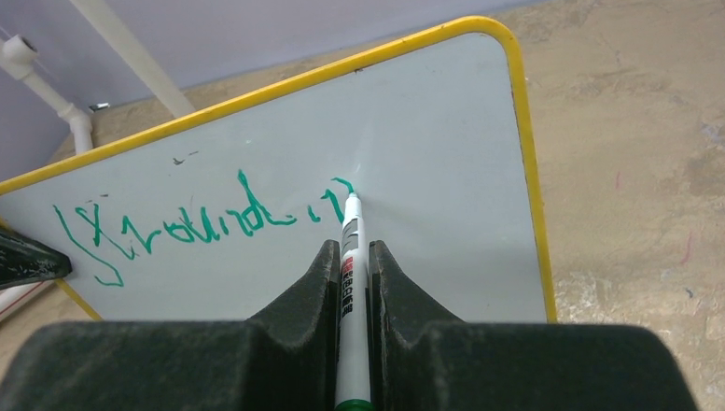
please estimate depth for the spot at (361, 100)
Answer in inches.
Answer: 7.2
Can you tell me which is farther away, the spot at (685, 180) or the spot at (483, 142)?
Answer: spot at (685, 180)
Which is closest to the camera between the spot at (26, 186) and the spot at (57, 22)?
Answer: spot at (26, 186)
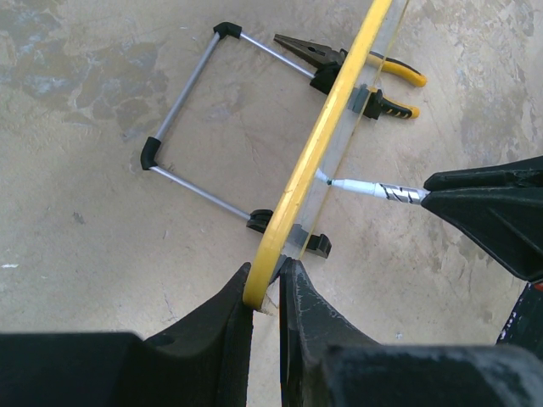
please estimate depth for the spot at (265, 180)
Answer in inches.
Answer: 12.7
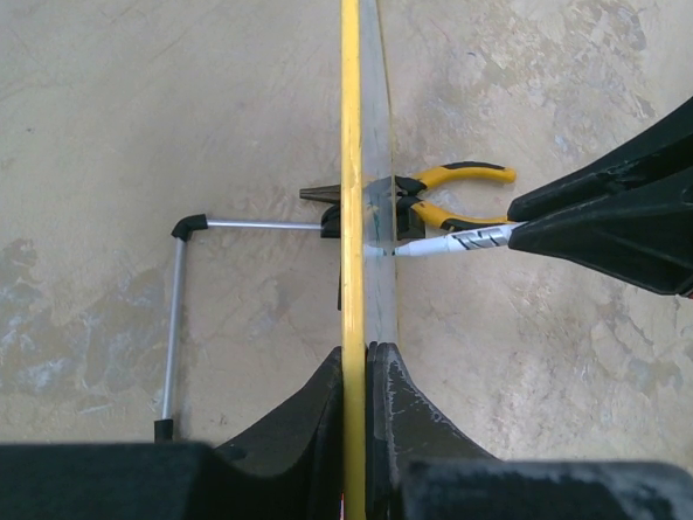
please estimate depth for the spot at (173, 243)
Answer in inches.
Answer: 13.9
